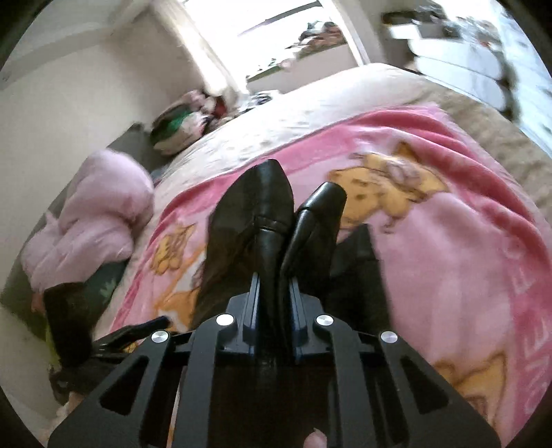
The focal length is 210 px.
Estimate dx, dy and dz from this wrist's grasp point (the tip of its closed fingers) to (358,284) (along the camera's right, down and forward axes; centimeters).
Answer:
(8.7, 2.4, 7.3)

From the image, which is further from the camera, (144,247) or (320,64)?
(320,64)

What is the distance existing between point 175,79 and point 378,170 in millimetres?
3047

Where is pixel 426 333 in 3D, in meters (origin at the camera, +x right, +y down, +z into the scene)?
(0.153, 0.107, 0.152)

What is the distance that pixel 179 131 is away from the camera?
1.736m

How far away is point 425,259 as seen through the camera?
0.661 feet

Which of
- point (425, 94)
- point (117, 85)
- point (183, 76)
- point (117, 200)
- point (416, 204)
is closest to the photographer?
point (416, 204)

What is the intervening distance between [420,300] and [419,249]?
6.6 centimetres

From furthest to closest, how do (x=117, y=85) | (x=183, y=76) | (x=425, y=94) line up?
(x=183, y=76) > (x=117, y=85) > (x=425, y=94)

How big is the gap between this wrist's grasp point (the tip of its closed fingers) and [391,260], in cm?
17.6

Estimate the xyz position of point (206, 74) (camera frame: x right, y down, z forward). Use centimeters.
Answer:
(-79.7, -180.6, 195.2)

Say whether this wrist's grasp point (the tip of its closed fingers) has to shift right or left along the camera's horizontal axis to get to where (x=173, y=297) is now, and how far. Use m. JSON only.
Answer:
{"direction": "left", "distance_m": 0.224}

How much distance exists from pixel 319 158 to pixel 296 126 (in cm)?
32.9

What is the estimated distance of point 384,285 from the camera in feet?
0.707

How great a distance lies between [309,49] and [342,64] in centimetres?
43.0

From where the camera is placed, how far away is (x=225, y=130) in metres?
1.425

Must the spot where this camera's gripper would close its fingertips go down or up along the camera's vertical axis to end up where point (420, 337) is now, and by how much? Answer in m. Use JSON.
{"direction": "down", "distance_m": 0.075}

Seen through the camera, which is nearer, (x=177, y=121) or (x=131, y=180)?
(x=131, y=180)

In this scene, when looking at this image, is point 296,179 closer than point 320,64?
Yes

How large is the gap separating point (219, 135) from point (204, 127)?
0.668 meters

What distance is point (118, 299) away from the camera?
0.614 metres

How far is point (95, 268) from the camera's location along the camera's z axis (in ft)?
2.001

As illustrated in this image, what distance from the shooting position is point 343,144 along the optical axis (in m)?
0.461

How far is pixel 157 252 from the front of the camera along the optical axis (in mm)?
611

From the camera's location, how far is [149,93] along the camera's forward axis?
2.103m

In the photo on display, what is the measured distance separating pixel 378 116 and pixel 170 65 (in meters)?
2.968

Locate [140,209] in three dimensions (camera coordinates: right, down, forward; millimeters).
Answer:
(-634, -82, 865)
